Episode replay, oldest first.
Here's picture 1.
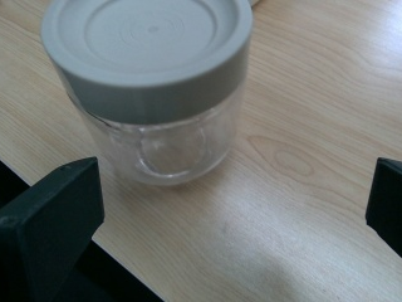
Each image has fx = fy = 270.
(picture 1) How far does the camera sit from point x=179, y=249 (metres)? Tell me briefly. Somewhere near 0.142 m.
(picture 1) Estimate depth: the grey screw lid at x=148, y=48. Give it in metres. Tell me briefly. 0.103 m.
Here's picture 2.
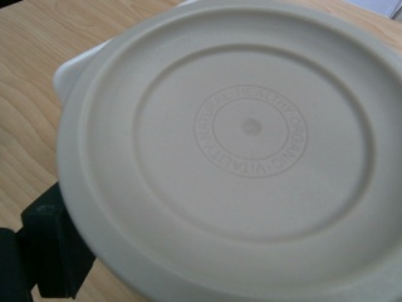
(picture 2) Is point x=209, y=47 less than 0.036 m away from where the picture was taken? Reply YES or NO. NO
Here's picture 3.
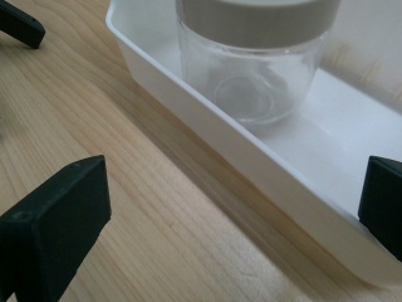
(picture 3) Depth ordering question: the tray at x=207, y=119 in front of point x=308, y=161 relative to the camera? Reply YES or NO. YES
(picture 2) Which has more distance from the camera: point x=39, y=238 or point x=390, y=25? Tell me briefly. point x=390, y=25
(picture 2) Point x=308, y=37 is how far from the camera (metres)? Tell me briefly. Looks like 0.089 m.
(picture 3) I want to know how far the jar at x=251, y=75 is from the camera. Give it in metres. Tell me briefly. It's 0.132 m away.
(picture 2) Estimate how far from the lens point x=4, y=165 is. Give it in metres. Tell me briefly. The depth is 0.205 m.
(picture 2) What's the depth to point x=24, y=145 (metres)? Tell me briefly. The camera is 0.216 m from point x=24, y=145.
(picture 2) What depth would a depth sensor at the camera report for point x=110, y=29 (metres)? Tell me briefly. Roughly 0.308 m.
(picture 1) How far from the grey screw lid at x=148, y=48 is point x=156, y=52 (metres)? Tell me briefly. Around 0.004 m.
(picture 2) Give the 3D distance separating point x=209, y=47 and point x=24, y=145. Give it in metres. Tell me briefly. Close to 0.191 m.
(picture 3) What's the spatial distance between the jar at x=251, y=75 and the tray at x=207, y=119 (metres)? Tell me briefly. It comes to 0.030 m.
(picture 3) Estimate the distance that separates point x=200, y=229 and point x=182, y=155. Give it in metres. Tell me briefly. About 0.049 m, straight-line.
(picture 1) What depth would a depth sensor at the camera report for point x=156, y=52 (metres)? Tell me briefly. Approximately 0.102 m.
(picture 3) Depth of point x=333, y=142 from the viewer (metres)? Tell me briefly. Approximately 0.172 m.
